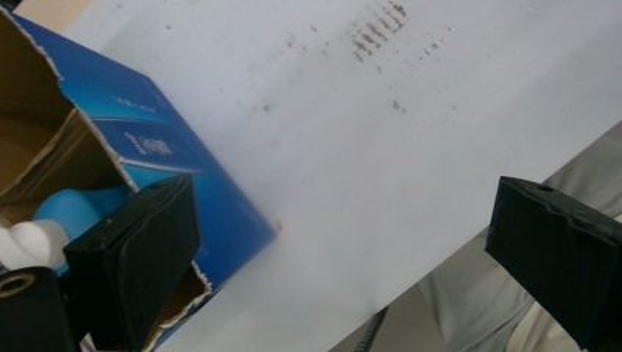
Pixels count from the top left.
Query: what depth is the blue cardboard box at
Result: 0.211m
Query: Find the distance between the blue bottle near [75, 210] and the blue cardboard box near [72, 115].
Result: 0.064m
